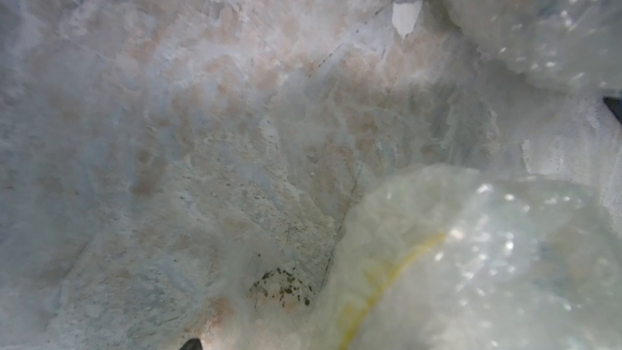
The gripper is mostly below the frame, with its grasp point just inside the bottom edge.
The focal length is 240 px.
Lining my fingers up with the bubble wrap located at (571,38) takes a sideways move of 8.2 centimetres right.
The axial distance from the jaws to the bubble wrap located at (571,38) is 2.4 centimetres.
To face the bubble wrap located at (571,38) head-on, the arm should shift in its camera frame up.
